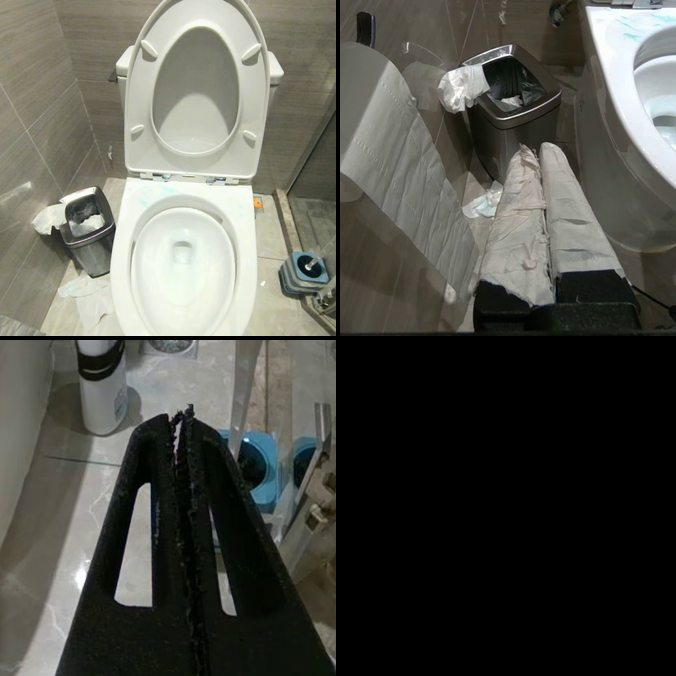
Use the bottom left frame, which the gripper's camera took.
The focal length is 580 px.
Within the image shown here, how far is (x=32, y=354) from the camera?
0.875m

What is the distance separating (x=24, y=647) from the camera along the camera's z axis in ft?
2.431

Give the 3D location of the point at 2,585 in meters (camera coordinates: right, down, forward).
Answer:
(-0.224, 0.104, 0.781)

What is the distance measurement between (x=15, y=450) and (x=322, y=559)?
1.461 ft

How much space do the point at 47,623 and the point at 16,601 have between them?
0.053 metres

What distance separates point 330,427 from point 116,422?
1.540ft

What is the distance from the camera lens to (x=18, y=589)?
0.780 m

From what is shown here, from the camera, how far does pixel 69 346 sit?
3.311ft

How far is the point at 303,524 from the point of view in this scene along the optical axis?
56.7 cm

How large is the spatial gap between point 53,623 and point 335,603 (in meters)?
0.357

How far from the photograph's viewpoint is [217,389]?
3.159ft

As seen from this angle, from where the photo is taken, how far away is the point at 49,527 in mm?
829

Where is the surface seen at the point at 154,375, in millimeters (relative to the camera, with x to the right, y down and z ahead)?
(-25, -225, 974)

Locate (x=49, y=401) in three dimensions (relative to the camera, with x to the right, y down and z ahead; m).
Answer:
(-0.199, -0.179, 0.948)

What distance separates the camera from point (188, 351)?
1.002 meters

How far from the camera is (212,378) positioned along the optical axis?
0.975m
